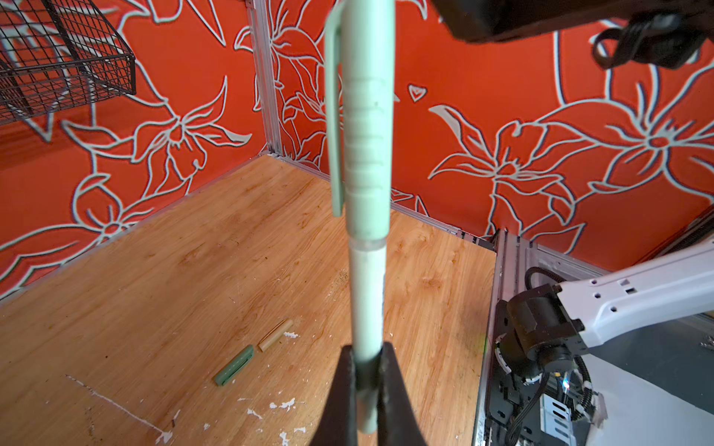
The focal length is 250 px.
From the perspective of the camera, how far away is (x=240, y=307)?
431mm

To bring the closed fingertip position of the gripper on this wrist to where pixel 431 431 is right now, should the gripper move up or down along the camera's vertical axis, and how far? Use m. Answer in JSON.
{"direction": "down", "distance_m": 0.222}

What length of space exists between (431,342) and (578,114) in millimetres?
474

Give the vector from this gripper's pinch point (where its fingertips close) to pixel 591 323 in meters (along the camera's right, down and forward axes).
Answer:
(0.275, 0.071, 0.204)

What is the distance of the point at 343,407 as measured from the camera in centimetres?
6.4

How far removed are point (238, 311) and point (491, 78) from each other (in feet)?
2.051

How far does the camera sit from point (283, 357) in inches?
15.01

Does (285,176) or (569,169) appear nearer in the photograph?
(569,169)

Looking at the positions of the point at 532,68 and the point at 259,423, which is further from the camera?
the point at 532,68

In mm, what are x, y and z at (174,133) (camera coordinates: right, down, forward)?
(-428, -176, 573)

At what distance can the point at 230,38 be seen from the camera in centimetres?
61.8

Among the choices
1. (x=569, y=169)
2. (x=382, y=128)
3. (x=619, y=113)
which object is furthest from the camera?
(x=569, y=169)

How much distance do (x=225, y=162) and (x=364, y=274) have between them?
774 millimetres

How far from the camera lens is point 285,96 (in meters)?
0.755

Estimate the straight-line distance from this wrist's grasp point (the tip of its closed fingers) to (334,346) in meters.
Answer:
0.341

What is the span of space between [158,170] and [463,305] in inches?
27.92

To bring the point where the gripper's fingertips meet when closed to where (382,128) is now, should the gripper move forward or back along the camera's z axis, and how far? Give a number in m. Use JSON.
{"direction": "back", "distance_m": 0.037}

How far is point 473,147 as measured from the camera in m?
0.580

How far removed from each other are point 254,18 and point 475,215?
0.749 meters

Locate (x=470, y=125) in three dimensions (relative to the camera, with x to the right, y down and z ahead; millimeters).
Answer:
(244, -189, 558)

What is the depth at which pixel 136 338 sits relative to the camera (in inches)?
14.97

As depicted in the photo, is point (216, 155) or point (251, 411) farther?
point (216, 155)

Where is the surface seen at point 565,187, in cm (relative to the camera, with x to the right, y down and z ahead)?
(43.6, -5.6, 53.4)

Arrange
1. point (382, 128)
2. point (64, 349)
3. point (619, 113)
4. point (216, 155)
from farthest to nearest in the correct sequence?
point (216, 155) > point (619, 113) > point (64, 349) > point (382, 128)

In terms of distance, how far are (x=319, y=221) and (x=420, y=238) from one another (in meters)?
0.245

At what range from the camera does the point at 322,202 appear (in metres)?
0.657

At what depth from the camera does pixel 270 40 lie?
683mm
